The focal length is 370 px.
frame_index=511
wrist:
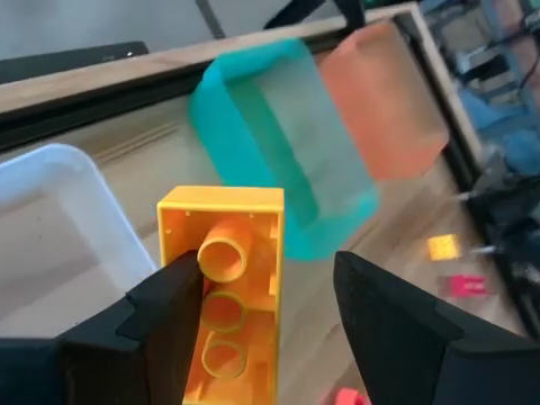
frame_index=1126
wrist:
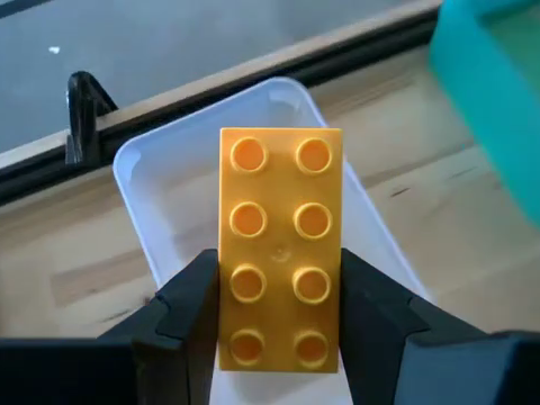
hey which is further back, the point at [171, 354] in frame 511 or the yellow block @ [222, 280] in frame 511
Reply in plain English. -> Probably the yellow block @ [222, 280] in frame 511.
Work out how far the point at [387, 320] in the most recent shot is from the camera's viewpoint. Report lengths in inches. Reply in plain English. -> Its depth is about 2.7 inches.
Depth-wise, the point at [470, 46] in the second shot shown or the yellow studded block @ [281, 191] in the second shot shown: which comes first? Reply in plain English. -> It looks like the yellow studded block @ [281, 191] in the second shot shown is nearer.
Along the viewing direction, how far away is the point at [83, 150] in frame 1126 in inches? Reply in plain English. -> That's 10.0 inches.
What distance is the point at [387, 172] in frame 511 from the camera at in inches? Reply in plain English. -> Maybe 19.0 inches.
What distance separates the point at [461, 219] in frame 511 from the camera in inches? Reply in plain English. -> Maybe 25.7 inches.
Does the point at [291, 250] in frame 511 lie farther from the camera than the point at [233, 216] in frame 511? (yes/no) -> Yes.
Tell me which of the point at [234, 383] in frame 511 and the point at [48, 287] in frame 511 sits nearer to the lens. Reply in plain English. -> The point at [234, 383] in frame 511.
